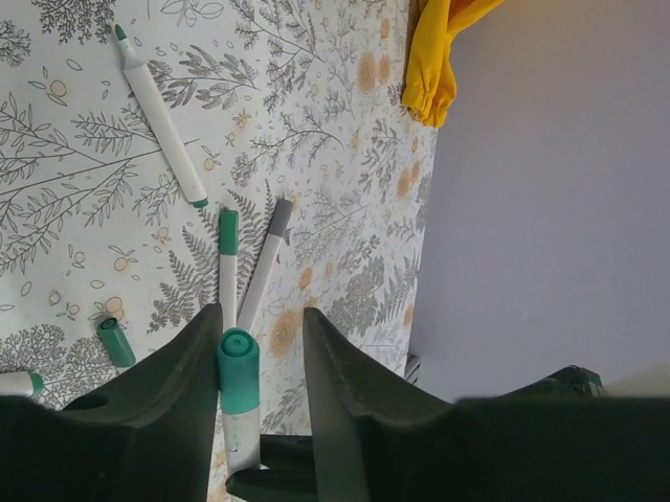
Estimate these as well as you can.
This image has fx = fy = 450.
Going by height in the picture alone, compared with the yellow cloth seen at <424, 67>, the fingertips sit lower.
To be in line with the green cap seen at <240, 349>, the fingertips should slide 0.7 centimeters left.
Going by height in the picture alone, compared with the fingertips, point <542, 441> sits lower.
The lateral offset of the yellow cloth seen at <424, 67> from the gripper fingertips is 17.1 centimeters right.
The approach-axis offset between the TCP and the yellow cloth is 39.8 centimeters.
